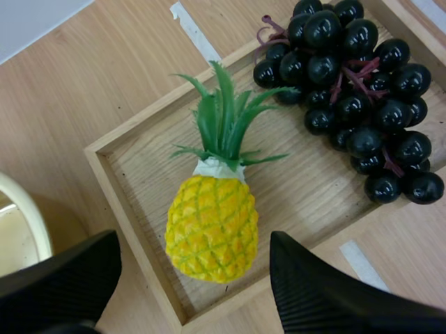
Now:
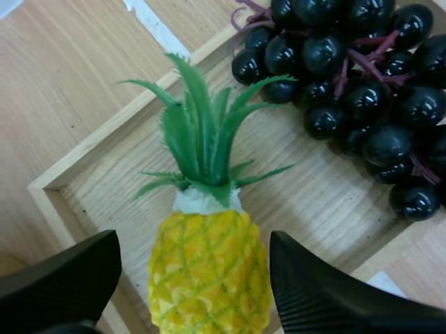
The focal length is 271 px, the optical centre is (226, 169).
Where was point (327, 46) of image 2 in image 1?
[326, 63]
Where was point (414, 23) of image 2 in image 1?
[395, 53]
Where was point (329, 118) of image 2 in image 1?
[323, 118]
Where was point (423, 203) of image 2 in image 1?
[388, 189]
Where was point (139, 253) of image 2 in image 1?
[164, 211]
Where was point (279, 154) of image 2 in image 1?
[283, 145]
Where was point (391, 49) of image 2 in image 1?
[378, 70]
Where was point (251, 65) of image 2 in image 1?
[268, 72]
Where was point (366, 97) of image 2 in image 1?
[353, 104]
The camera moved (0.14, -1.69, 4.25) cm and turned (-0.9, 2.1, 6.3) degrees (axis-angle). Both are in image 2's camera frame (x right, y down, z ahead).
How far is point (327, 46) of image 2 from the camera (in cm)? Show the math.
In image 1: (326, 63)
Lens distortion: small
Corrected for the turn = (326, 63) rotated by (0.9, -2.1, -6.3) degrees = (303, 50)
Shift in x = 303 - 327 = -24 px
Pixels from centre = 303 - 226 = 77 px
Depth = (focal length * move right - pixels from centre * move ahead) / shift = (271 * 0.14 - 77 * 4.25) / (-24) = (37.94 - 327.25) / (-24) = -289.31 / (-24) = 12.1 cm
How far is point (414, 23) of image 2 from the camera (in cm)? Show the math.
In image 1: (395, 53)
Lens distortion: small
Corrected for the turn = (395, 53) rotated by (0.9, -2.1, -6.3) degrees = (369, 33)
Shift in x = 369 - 414 = -45 px
Pixels from centre = 369 - 226 = 143 px
Depth = (focal length * move right - pixels from centre * move ahead) / shift = (271 * 0.14 - 143 * 4.25) / (-45) = (37.94 - 607.75) / (-45) = -569.81 / (-45) = 12.7 cm
